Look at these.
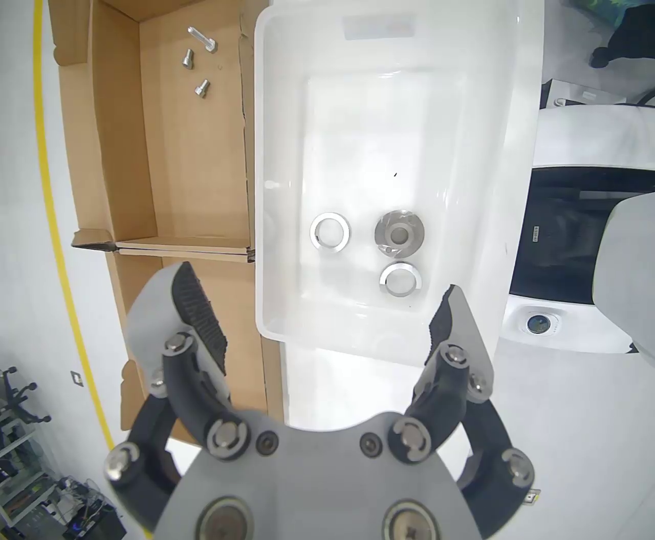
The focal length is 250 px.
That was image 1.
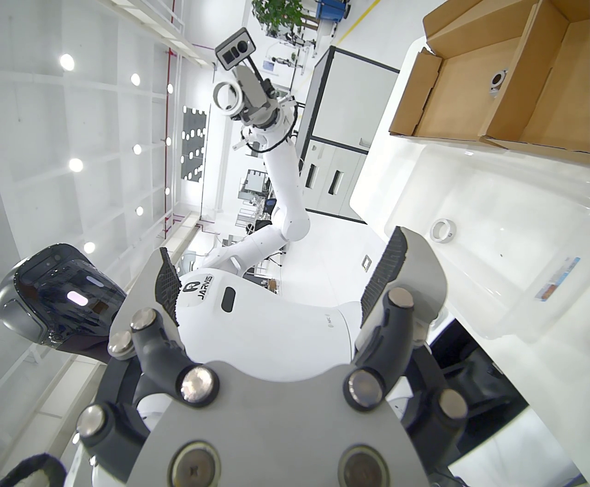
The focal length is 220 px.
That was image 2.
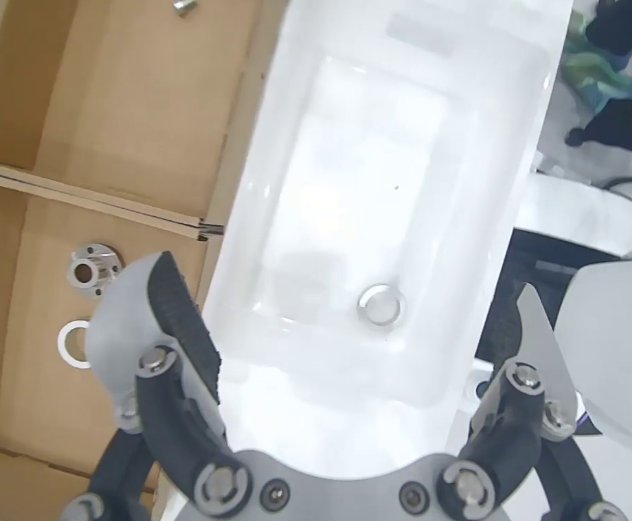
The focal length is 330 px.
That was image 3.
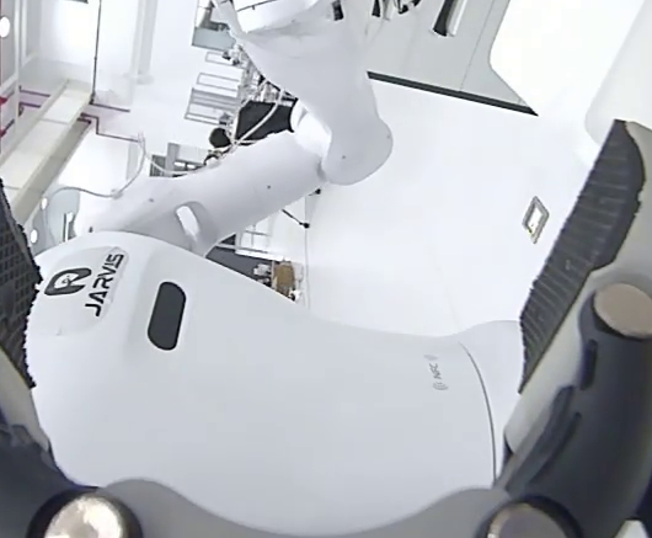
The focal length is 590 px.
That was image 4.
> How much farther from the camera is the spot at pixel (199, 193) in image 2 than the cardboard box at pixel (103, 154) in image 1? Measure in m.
6.078 m
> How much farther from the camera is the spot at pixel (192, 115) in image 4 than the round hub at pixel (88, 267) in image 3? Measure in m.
5.776 m
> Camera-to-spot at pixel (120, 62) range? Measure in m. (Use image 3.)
around 0.334 m
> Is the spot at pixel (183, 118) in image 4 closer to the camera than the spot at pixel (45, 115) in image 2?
nope
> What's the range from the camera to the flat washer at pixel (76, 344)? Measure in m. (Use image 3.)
around 0.353 m
